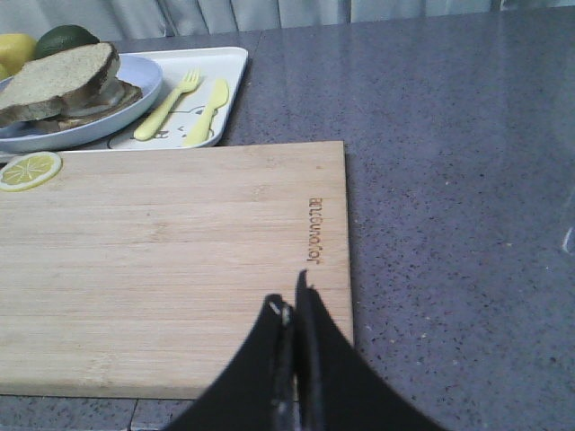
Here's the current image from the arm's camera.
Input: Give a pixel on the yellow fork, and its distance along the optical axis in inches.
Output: (167, 106), 20.3 inches
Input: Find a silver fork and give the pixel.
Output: not in this picture
